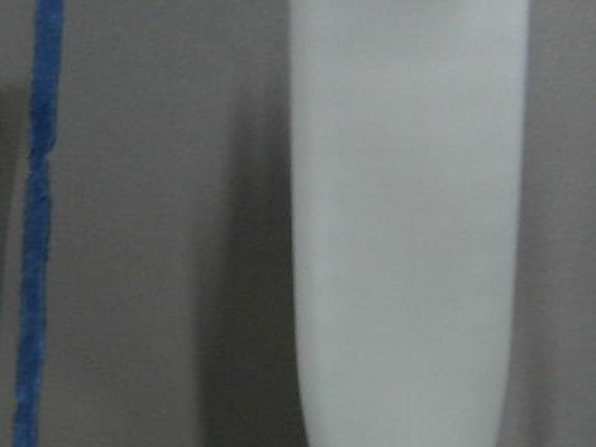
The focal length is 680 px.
Prompt: Work out how far pixel 515,331 is from the camera's viewpoint.
a. 130 mm
b. 400 mm
c. 228 mm
Response: c.

Prompt: Work out how far pixel 568,290 is from the camera's viewpoint.
a. 227 mm
b. 112 mm
Response: a.

Prompt: Work out how far pixel 236,246 is from the camera's viewpoint.
a. 150 mm
b. 237 mm
c. 375 mm
d. 594 mm
Response: b.

Prompt: Work out how far pixel 33,168 is from the camera's viewpoint.
a. 1078 mm
b. 513 mm
c. 245 mm
Response: c.

Prompt: Work out how far pixel 49,102 is from the camera's viewpoint.
a. 535 mm
b. 245 mm
Response: b.

Prompt: Work out how far pixel 44,219 is from the camera's viewpoint.
a. 243 mm
b. 165 mm
Response: a.

Prompt: Now find how far pixel 44,219 is from pixel 33,168.
a. 70 mm
b. 36 mm
c. 19 mm
Response: c.

